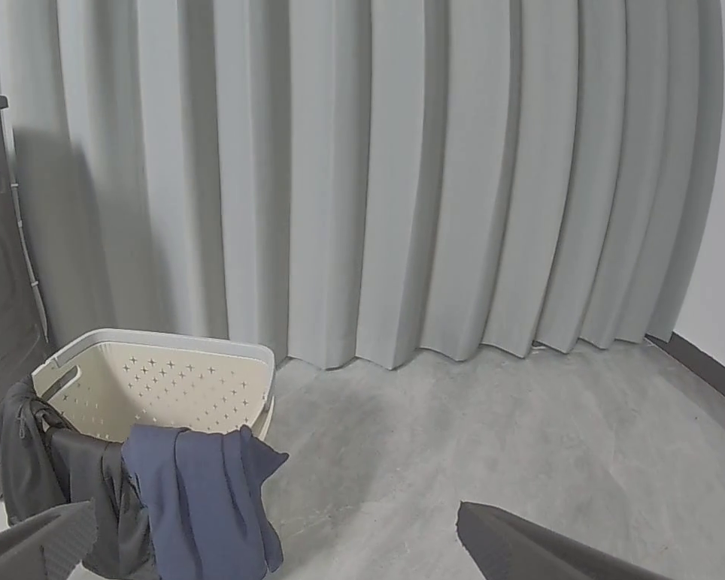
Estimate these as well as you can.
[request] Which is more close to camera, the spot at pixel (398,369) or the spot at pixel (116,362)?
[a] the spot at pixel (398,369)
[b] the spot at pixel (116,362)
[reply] b
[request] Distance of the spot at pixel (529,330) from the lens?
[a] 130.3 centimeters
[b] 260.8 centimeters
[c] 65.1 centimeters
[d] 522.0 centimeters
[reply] a
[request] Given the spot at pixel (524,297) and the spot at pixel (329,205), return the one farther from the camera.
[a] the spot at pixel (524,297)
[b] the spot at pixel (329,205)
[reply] a
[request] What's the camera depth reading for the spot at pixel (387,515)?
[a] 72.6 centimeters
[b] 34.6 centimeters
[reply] a
